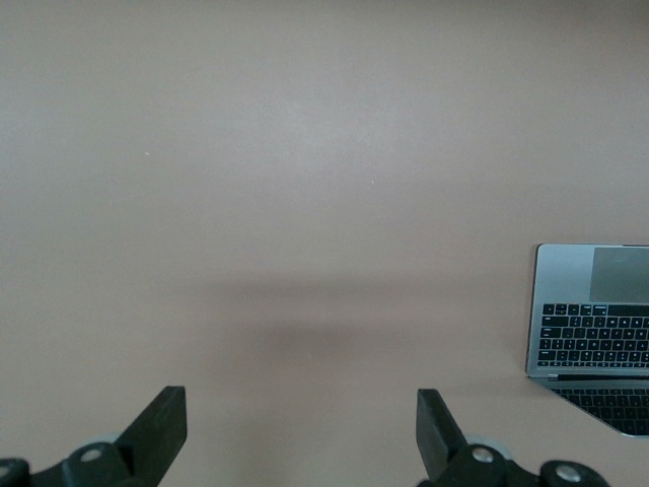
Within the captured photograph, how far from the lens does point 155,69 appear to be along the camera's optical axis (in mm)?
555

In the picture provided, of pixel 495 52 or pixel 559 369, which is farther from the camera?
pixel 559 369

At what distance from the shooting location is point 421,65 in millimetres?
553

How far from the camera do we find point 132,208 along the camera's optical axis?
0.581 metres

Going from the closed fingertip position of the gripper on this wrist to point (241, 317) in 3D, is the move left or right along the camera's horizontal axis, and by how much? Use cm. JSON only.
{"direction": "left", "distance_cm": 12.1}

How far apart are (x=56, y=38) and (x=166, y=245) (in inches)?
12.84

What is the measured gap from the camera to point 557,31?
1.795 feet

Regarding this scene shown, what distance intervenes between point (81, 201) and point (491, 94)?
0.619 metres

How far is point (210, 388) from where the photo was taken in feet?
2.024

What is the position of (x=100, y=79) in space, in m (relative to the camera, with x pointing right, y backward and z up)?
(-0.324, -0.557, 0.241)

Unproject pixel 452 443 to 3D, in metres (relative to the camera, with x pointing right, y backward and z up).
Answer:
(0.036, -0.114, -0.057)

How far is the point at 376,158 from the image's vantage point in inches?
22.47

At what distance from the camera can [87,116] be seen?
56.4cm

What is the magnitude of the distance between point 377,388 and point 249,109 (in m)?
0.463

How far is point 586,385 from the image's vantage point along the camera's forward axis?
23.83 inches

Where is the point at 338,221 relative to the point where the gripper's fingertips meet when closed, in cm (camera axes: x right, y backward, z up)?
(2.6, -41.8, 10.1)

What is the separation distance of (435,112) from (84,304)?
601 millimetres

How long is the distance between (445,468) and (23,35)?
28.81 inches

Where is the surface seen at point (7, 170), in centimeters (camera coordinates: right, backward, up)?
(-47.2, -57.4, 11.4)

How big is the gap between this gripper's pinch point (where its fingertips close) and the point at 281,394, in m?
0.488

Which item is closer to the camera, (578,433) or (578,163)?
(578,163)

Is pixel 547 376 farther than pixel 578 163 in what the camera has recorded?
Yes

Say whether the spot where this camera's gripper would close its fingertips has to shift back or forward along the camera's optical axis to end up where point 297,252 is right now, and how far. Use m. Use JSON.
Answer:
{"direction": "forward", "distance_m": 0.425}

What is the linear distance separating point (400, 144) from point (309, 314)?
0.285 meters

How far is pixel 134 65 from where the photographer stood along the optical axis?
55.4 centimetres
